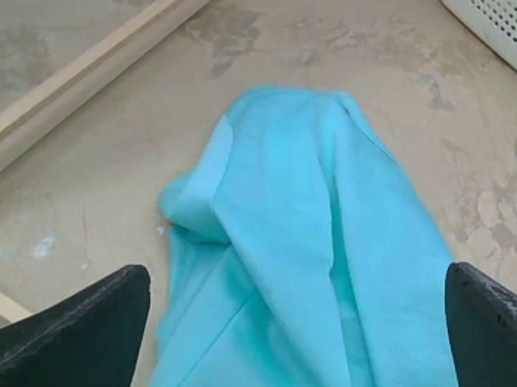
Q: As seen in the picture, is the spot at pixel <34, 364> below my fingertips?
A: Yes
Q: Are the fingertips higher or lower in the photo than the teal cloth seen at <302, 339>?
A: Higher
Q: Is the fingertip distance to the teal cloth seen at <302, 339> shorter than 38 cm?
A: Yes
